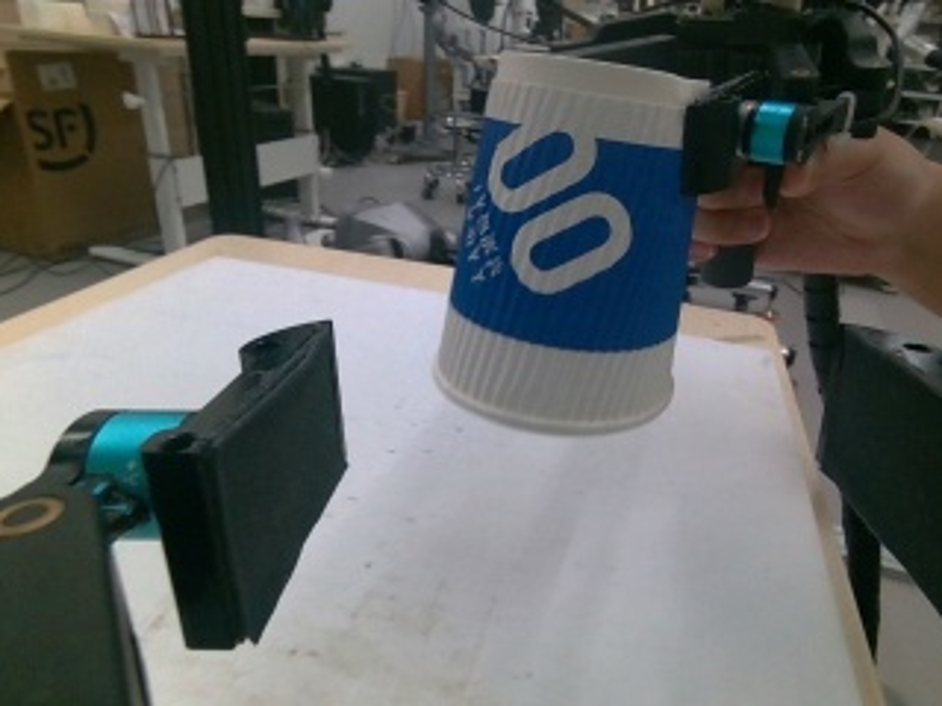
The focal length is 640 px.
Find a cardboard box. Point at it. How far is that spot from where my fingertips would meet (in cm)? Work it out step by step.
Where the fingertips would meet: at (583, 387), depth: about 11.2 cm
Cardboard box: at (54, 136), depth: about 201.2 cm
Ahead = object depth - fingertip depth = 201.2 - 11.2 = 190.0 cm
Right of the fingertips: about -150.0 cm
Down from the fingertips: about -68.3 cm
Total distance = sqrt(ahead^2 + right^2 + down^2) = sqrt(190.0^2 + (-150.0)^2 + (-68.3)^2) = 251.5 cm
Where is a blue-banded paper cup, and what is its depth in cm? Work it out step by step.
Location: (557, 351)
Opposite edges: (546, 427), (606, 64)
Size in the image = sqrt((606 - 546)^2 + (427 - 64)^2) = 368 px
Physical size: about 9.1 cm
Depth = focal length * physical size / size in the image = 640 * 9.1 / 368 = 15.8 cm
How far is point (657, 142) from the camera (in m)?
0.155
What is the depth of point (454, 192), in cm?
338.2
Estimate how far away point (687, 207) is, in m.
0.170
